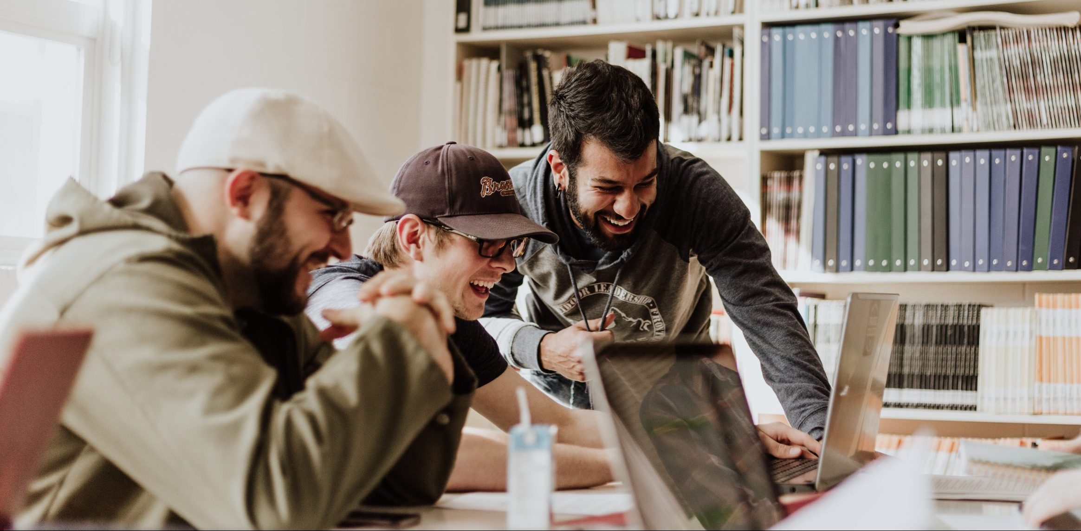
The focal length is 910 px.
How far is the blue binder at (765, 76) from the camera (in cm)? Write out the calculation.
Opposite edges: (765, 27), (765, 139)
Real size ≈ 34.3 cm
Apparent size = 139 - 27 = 112 px
Depth = focal length × real size / apparent size = 910 × 34.3 / 112 = 278.7 cm
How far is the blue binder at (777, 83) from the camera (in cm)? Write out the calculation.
Opposite edges: (776, 27), (776, 138)
Real size ≈ 34.0 cm
Apparent size = 138 - 27 = 111 px
Depth = focal length × real size / apparent size = 910 × 34.0 / 111 = 278.7 cm
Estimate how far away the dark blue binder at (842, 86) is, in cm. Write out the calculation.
Opposite edges: (845, 23), (843, 136)
Real size ≈ 33.8 cm
Apparent size = √((845 - 843)² + (136 - 23)²) = 113 px
Depth = focal length × real size / apparent size = 910 × 33.8 / 113 = 272.2 cm
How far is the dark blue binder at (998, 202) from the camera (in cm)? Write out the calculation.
Opposite edges: (997, 148), (996, 270)
Real size ≈ 34.4 cm
Apparent size = √((997 - 996)² + (270 - 148)²) = 122 px
Depth = focal length × real size / apparent size = 910 × 34.4 / 122 = 256.6 cm
